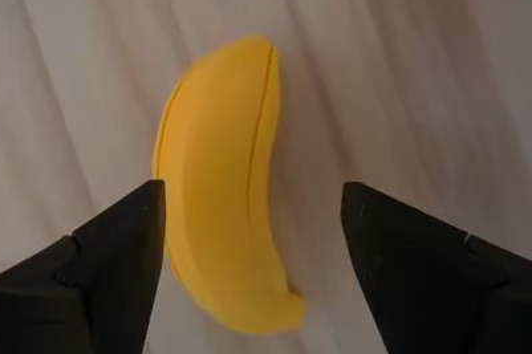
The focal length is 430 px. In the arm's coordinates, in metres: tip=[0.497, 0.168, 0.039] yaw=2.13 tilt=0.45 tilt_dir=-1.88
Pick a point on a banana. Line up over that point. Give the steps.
Banana: at (228, 186)
Spot straight below the gripper: (271, 192)
Gap right in the image ~ -0.011 m
Gap up in the image ~ 0.002 m
Image right, in the arm's axes = (cos(yaw), sin(yaw)) = (cos(2.13), sin(2.13)) = (-0.531, 0.848)
Image up, in the arm's axes = (-sin(yaw), cos(yaw)) = (-0.848, -0.531)
Move = gap right * image right + gap up * image up = -0.011 * (-0.531, 0.848) + 0.002 * (-0.848, -0.531) = (0.004, -0.010) m
New position = tip + move = (0.497, 0.168) + (0.004, -0.010) = (0.501, 0.158) m
Length of the move = sqrt(0.004**2 + (-0.010)**2) = 0.011 m
Lined up before the move (within 0.02 m)? 0.011 < 0.02, so yes
